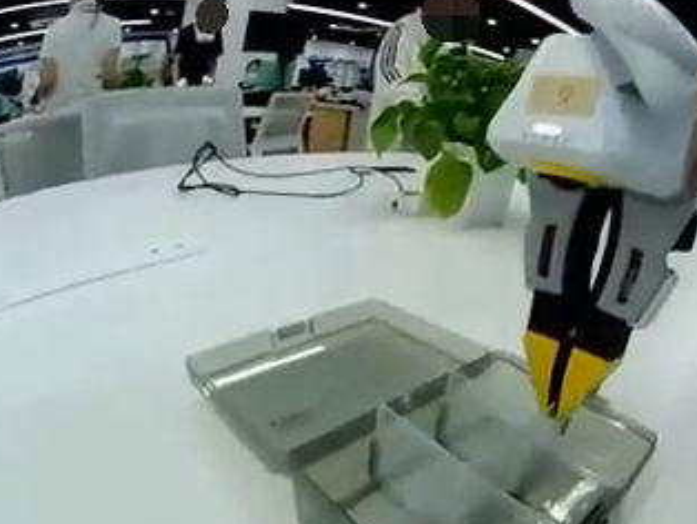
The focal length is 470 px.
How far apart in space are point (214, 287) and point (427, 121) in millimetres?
403

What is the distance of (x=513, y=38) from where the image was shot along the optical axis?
4.937 m

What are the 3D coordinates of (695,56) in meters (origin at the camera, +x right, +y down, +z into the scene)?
(0.102, -0.073, 0.109)

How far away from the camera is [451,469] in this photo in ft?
0.591

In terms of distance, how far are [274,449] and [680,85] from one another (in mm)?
218

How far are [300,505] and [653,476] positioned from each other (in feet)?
0.722

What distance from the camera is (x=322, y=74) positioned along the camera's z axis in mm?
5282

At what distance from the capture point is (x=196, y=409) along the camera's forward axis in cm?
27.8

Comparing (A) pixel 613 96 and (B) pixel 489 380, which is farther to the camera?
(B) pixel 489 380

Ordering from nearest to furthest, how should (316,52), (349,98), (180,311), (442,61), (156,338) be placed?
(156,338) < (180,311) < (442,61) < (349,98) < (316,52)

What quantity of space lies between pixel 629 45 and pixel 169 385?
1.033 feet

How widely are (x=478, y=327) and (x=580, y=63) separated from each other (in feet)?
0.994

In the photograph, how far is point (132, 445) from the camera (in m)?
0.244

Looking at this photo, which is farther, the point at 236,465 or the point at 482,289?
the point at 482,289

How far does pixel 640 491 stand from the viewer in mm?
214

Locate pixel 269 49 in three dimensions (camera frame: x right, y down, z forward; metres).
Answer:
(-0.763, -1.814, 3.708)

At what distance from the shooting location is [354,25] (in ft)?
17.482

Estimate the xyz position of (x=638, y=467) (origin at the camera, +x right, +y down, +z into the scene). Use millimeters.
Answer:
(136, 96, 176)

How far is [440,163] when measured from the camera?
2.211 ft

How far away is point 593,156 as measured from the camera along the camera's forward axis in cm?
13.2

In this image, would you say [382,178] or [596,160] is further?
[382,178]

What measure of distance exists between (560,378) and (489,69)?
587 mm

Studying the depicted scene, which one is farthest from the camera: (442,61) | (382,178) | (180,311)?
(382,178)
